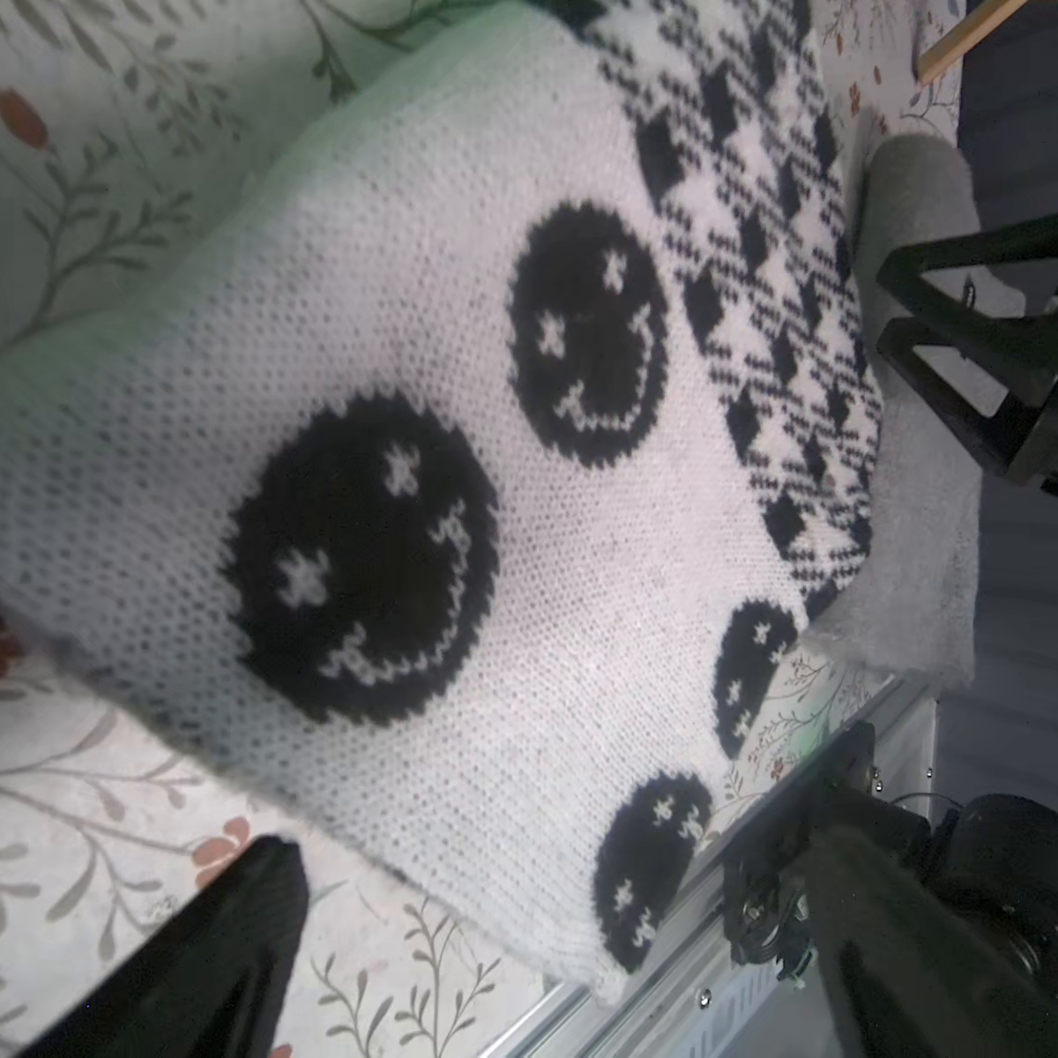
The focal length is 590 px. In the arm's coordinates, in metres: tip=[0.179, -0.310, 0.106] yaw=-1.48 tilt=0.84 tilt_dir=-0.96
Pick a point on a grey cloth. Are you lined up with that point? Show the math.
Grey cloth: at (899, 622)
Where the gripper would land if it went straight down: (400, 760)
Offset right in the picture ≈ 0.328 m
Offset up in the picture ≈ -0.028 m (as if seen from straight overhead; perspective puts the point's pixel above the landing spot)
Picture right, in the arm's axes = (cos(yaw), sin(yaw)) = (cos(-1.48), sin(-1.48)) = (0.091, -0.996)
Picture up, in the arm's axes = (-sin(yaw), cos(yaw)) = (0.996, 0.091)
Move = offset right × picture right + offset up × picture up = 0.328 × (0.091, -0.996) + (-0.028) × (0.996, 0.091) = (0.002, -0.329) m
Target = tip + move = (0.179, -0.310) + (0.002, -0.329) = (0.181, -0.639) m
Length of the move = √(0.002² + (-0.329)²) = 0.329 m
Lined up (within 0.02 m)? 0.329 ≥ 0.02, so no
